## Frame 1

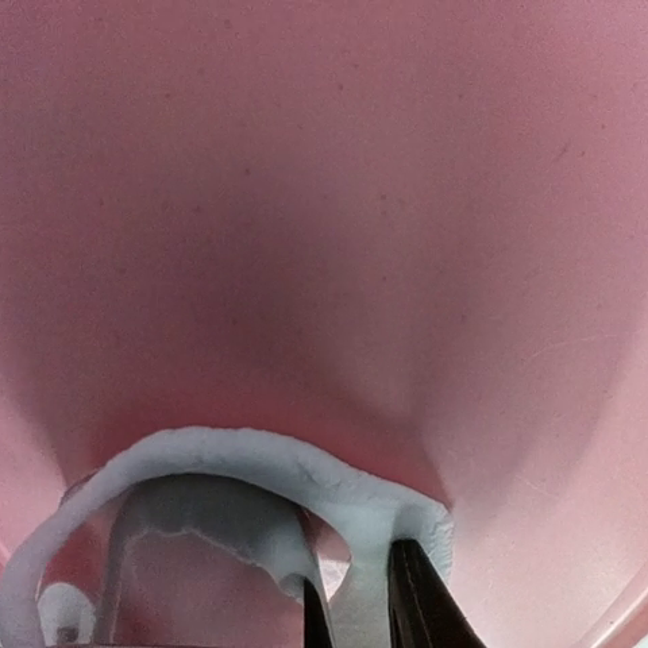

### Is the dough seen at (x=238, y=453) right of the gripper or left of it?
Left

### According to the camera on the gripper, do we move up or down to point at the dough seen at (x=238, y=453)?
Up

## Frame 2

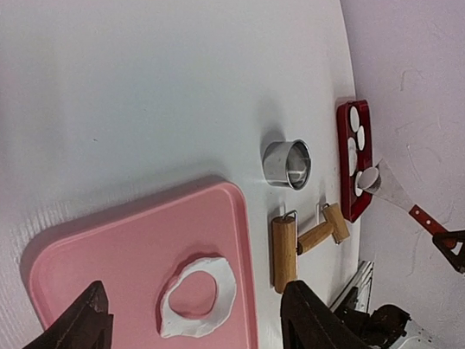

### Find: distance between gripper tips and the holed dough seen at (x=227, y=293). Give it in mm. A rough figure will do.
Roughly 230 millimeters

